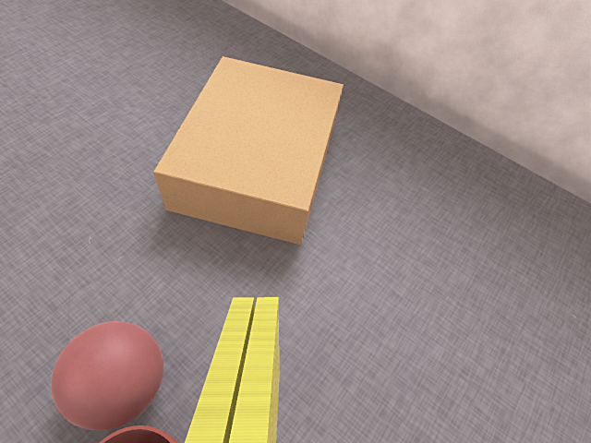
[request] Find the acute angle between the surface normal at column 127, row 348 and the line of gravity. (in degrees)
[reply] 36°.
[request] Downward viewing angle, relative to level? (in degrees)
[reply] 57°.
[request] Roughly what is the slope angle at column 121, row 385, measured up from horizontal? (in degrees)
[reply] 38°.
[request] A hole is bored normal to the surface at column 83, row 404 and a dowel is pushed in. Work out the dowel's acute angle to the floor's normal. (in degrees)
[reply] 42°.
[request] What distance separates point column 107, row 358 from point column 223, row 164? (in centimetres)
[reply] 17.1 cm.
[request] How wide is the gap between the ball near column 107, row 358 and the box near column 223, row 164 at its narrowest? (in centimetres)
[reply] 11.6 cm.
